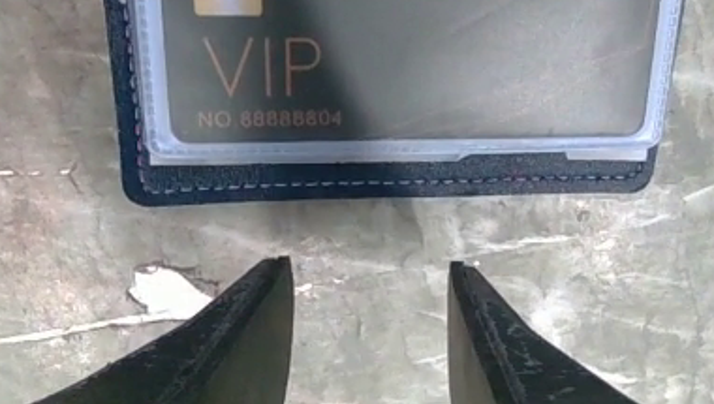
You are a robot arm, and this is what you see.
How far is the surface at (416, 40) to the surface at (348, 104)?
0.6 in
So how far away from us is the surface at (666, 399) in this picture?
7.5 in
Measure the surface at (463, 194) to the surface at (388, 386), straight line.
2.0 in
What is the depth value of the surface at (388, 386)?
7.2 in
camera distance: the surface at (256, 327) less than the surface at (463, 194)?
Yes
